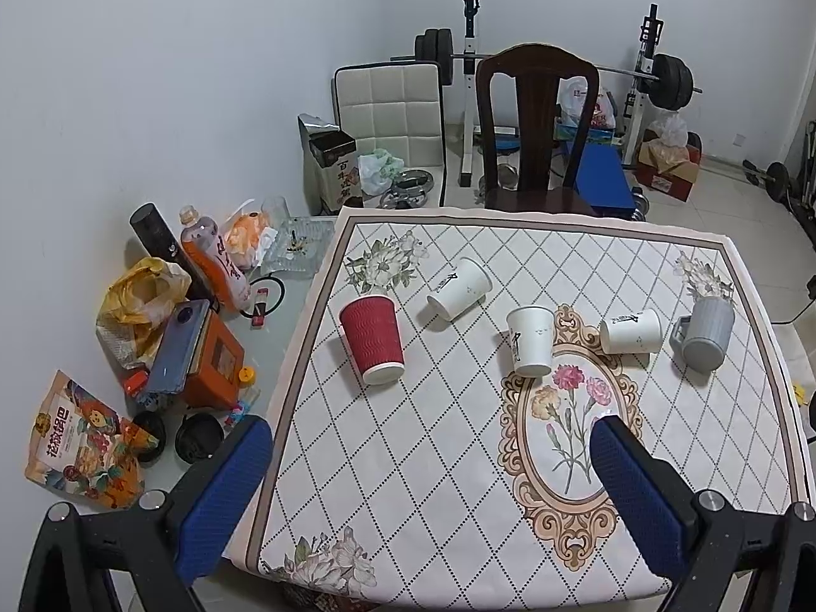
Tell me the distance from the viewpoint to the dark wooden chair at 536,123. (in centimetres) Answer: Its depth is about 118.5 cm.
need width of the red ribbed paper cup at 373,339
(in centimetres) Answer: Maybe 7.9 cm.
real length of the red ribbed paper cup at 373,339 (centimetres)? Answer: 13.0 cm end to end.
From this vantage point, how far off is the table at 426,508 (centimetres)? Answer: Approximately 44.7 cm.
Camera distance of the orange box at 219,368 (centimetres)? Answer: I'd estimate 51.8 cm.
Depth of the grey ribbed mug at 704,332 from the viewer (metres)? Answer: It's 0.489 m away.
